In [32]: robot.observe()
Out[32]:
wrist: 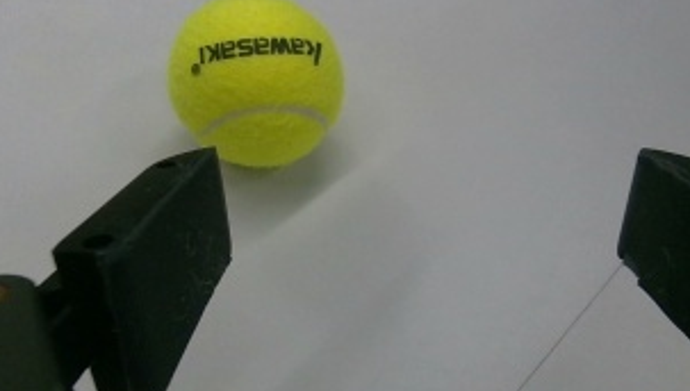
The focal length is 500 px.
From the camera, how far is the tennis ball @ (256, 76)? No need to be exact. 0.17 meters
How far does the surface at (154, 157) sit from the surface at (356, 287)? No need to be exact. 0.10 meters
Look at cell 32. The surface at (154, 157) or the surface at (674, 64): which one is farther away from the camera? The surface at (674, 64)
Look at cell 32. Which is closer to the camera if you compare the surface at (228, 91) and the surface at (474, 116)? The surface at (228, 91)
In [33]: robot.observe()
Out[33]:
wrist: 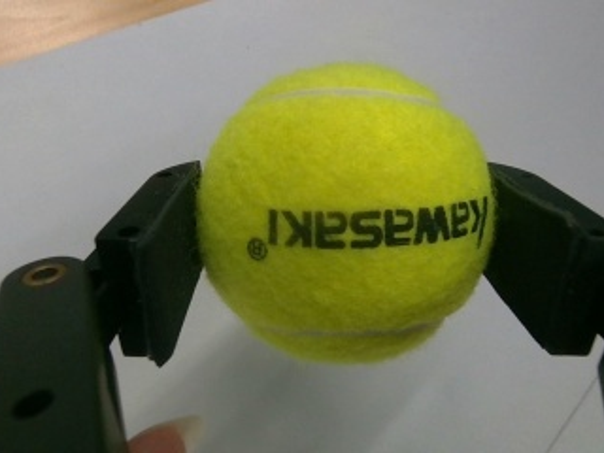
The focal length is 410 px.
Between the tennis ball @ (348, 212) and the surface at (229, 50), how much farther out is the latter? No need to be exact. 0.19 meters
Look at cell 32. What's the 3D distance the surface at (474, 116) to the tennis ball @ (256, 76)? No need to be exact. 0.12 meters
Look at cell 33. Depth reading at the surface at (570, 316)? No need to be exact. 0.08 meters
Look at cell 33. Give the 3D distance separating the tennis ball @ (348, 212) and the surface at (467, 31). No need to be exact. 0.29 meters
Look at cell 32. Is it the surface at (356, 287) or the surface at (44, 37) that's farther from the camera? The surface at (44, 37)
